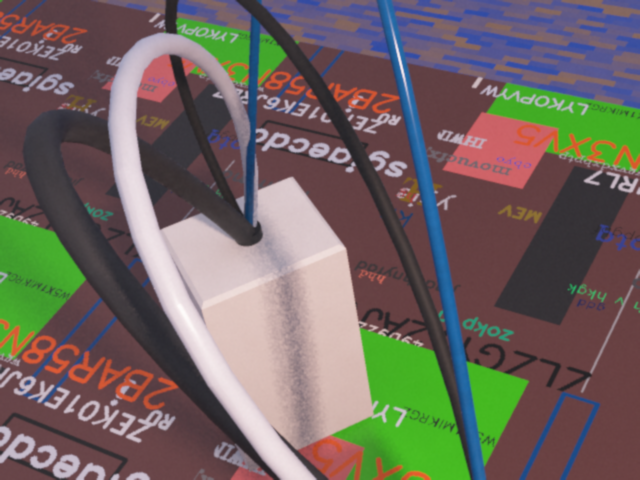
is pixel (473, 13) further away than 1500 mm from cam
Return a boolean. True
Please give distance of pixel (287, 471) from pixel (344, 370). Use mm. That's roughly 292 mm.
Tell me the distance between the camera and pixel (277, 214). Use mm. Looks like 526 mm.
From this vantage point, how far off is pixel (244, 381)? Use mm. Pixel (244, 381) sits about 529 mm away.
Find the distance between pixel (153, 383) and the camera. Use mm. About 622 mm from the camera.
